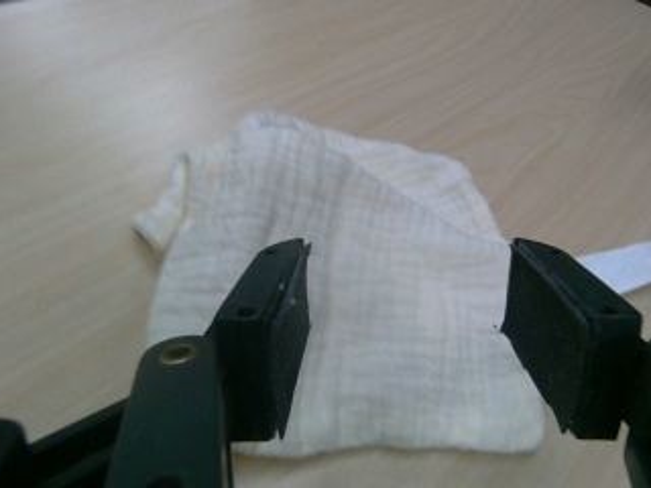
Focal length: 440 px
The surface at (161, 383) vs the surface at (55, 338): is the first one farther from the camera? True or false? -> false
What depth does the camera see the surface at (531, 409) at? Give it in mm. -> 191 mm
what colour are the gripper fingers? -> The gripper fingers are black.
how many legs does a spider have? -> A spider has eight legs.
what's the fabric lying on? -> The fabric is lying on a wooden-looking surface.
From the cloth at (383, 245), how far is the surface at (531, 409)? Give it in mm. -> 102 mm
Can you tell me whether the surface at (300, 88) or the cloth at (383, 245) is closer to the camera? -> the cloth at (383, 245)
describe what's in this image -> A crumpled, off-white cloth lies on a light wood-grain surface between two black gripper fingers, with a white strip partly visible at the right.
